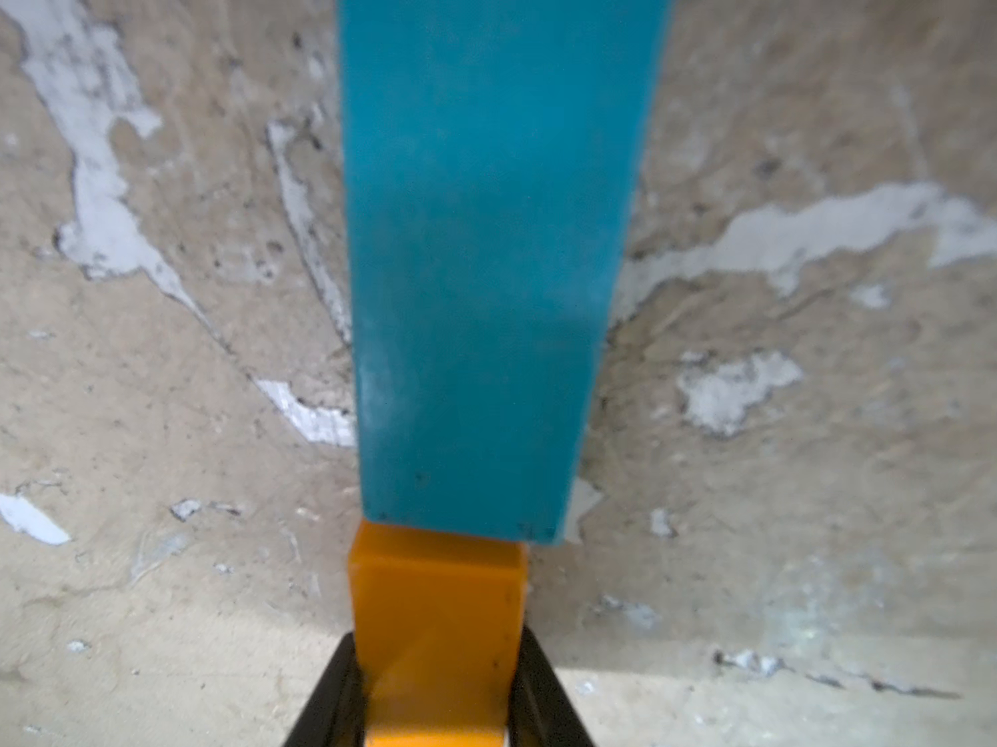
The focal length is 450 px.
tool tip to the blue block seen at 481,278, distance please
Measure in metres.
0.078 metres

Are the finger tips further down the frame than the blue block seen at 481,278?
Yes

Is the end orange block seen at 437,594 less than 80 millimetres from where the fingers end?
Yes

